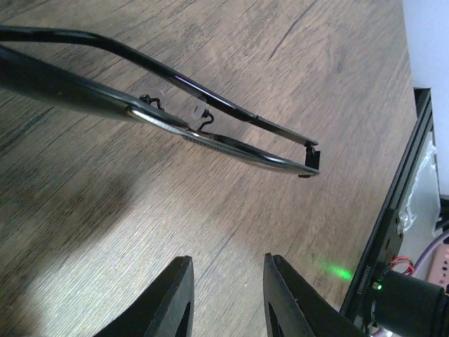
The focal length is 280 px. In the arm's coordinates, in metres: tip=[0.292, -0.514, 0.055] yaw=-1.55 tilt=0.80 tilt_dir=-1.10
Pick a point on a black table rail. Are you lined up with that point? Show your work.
Black table rail: at (393, 232)
Spot straight below the gripper: (164, 238)
Offset right in the picture ≈ 0.307 m
Offset up in the picture ≈ -0.070 m (measured in the arm's xy plane; from this camera angle, the point appears above the landing spot)
Picture right, in the arm's axes = (cos(yaw), sin(yaw)) = (cos(-1.55), sin(-1.55)) = (0.021, -1.000)
Picture up, in the arm's axes = (-sin(yaw), cos(yaw)) = (1.000, 0.021)
Move = offset right * picture right + offset up * picture up = 0.307 * (0.021, -1.000) + (-0.070) * (1.000, 0.021) = (-0.064, -0.308) m
Target = tip + move = (0.292, -0.514) + (-0.064, -0.308) = (0.228, -0.822) m
Length of the move = sqrt((-0.064)^2 + (-0.308)^2) = 0.315 m
Lined up (within 0.02 m)? 0.315 >= 0.02, so no
